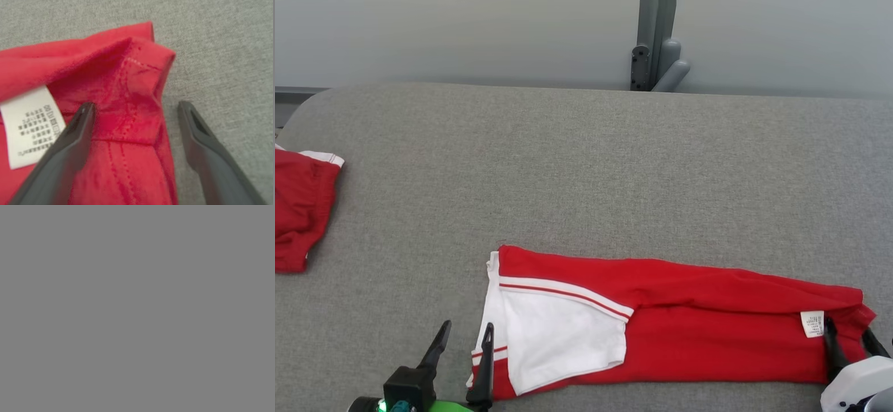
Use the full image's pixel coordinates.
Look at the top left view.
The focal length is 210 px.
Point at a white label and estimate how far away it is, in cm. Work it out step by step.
Position in the image: (30, 125)
Edge pixels: (6, 137), (61, 115)
Apparent size = sqrt((61 - 6)^2 + (137 - 115)^2) = 59 px
Physical size: about 2.9 cm
Depth = focal length * physical size / apparent size = 210 * 2.9 / 59 = 10.3 cm
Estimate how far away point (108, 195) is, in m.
0.086
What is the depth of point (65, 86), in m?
0.114
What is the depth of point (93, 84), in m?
0.112
